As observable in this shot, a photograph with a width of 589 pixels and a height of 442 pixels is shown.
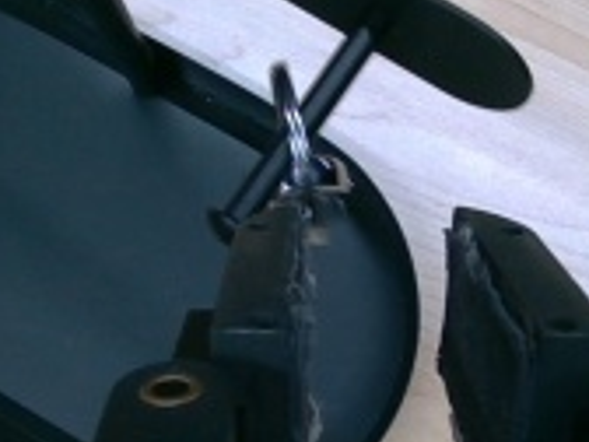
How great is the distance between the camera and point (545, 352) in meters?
0.074

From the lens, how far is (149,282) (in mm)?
299

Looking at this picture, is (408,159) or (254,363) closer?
(254,363)

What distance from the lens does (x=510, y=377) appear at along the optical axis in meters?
0.080

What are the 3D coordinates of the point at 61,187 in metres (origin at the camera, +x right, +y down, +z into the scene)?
(-0.093, -0.013, 0.307)

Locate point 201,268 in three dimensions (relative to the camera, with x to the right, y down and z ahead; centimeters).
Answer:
(-3.6, 1.9, 29.9)

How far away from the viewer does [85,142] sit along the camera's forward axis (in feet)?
1.018

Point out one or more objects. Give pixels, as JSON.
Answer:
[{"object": "key ring", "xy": [292, 121]}]

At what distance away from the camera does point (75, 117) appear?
31.2 centimetres

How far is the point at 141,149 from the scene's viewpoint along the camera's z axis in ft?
1.013

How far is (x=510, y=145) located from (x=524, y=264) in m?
0.233

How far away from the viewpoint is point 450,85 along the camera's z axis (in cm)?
12.2

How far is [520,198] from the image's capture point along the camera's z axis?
12.07 inches

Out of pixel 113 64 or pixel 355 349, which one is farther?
pixel 113 64

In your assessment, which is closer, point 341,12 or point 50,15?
point 341,12

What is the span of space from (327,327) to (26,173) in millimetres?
135

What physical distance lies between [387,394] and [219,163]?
112mm

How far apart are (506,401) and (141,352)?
23.0 centimetres
